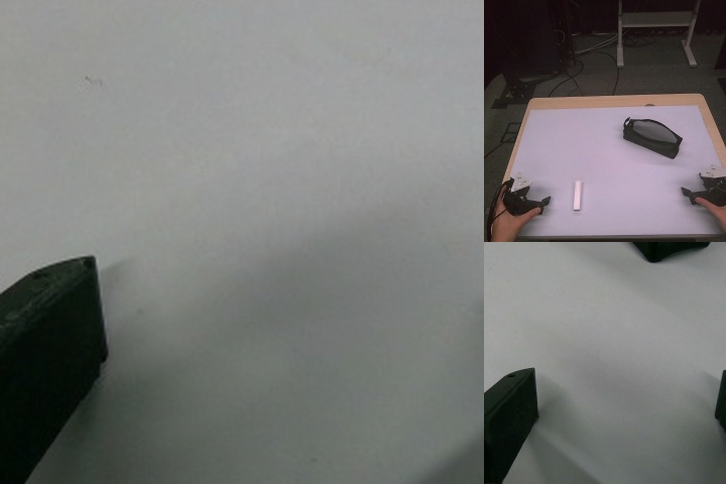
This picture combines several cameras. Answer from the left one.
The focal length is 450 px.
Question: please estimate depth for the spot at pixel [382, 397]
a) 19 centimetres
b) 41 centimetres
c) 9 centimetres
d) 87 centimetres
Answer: c)

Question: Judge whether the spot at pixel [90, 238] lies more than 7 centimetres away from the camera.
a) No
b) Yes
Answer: b)

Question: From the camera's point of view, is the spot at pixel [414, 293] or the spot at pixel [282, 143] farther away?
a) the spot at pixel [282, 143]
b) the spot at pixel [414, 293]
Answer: a)

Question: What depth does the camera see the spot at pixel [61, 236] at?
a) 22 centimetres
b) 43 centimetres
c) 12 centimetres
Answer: c)

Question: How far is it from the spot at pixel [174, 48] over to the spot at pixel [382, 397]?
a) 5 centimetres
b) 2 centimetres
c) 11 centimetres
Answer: c)

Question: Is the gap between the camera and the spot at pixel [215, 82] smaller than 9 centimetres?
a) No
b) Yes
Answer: a)

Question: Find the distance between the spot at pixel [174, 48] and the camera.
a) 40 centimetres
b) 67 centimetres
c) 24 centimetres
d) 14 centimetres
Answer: d)

